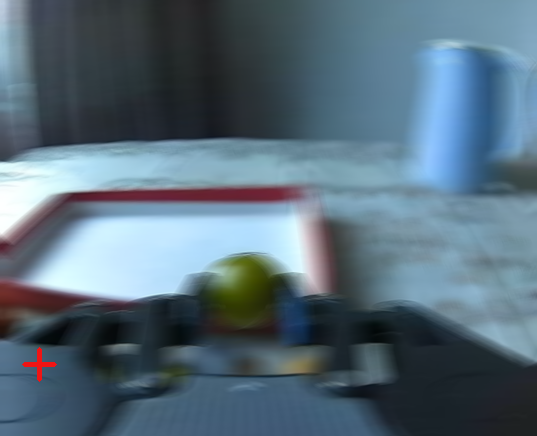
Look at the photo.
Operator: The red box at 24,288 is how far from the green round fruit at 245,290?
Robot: 0.215 metres
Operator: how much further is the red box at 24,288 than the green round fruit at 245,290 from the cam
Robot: 0.094 metres
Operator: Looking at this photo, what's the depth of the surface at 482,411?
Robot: 0.043 metres
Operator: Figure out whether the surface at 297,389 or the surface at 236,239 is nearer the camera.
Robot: the surface at 297,389
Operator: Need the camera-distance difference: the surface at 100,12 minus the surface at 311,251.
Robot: 0.487 metres
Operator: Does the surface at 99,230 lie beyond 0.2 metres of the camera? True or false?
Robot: true
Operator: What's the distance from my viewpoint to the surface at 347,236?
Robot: 0.362 metres
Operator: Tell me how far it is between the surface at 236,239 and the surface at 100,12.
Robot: 0.916 metres
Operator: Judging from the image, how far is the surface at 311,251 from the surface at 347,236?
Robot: 0.079 metres
